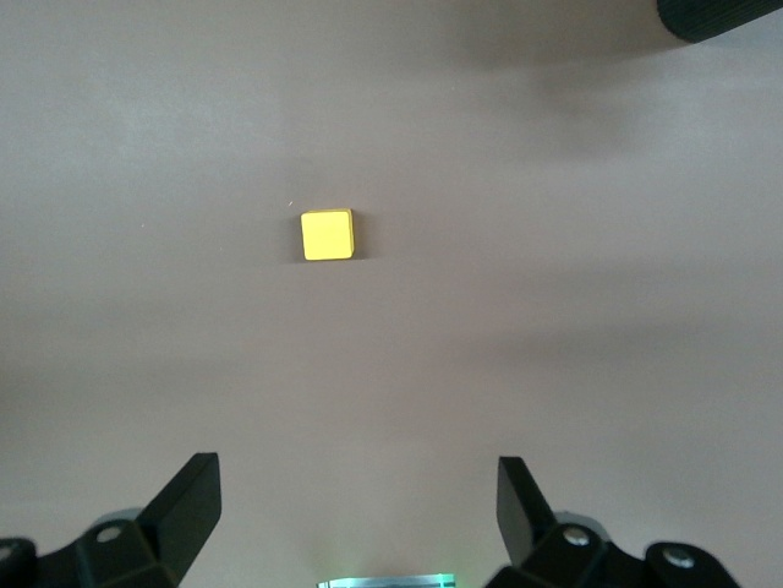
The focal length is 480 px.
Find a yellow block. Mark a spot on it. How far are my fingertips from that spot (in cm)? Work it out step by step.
Where the fingertips would meet: at (363, 468), depth ≈ 16.4 cm
Yellow block: at (328, 234), depth ≈ 49.9 cm
Forward = object depth − fingertip depth = 49.9 − 16.4 = 33.5 cm
Right of the fingertips ≈ -5.9 cm
Down from the fingertips ≈ -12.4 cm
Distance = √(forward² + right² + down²) = √(33.5² + (-5.9)² + (-12.4)²) = 36.2 cm
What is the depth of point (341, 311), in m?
0.571
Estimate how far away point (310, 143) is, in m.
0.524
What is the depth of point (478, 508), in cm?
64.1
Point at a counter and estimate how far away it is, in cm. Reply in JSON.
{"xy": [551, 306], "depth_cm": 57.3}
